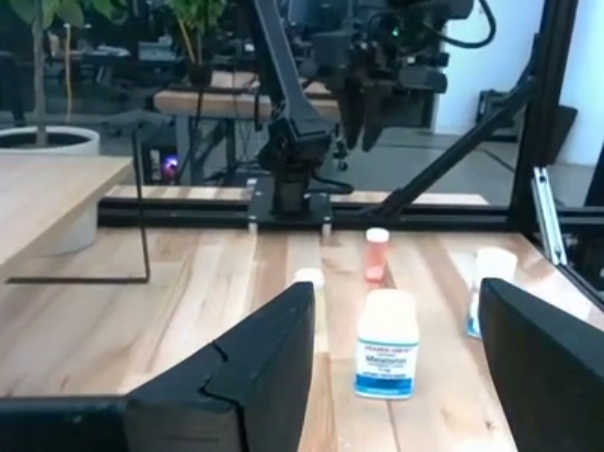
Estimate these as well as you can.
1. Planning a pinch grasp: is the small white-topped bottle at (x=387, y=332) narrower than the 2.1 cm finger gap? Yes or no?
No
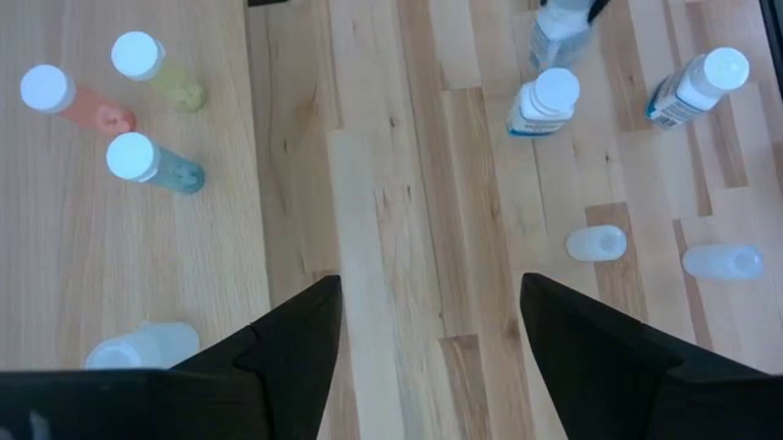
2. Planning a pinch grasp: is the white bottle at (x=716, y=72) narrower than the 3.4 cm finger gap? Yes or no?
No
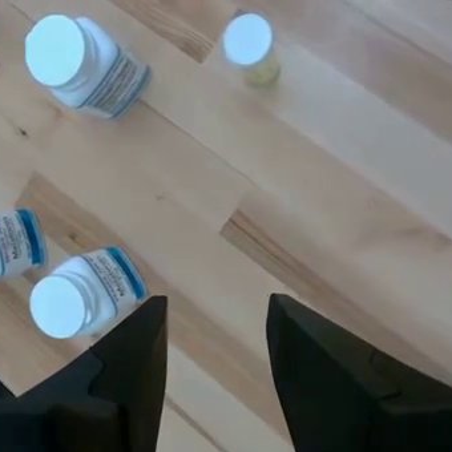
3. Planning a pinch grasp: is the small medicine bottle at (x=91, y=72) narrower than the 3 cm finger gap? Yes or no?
No
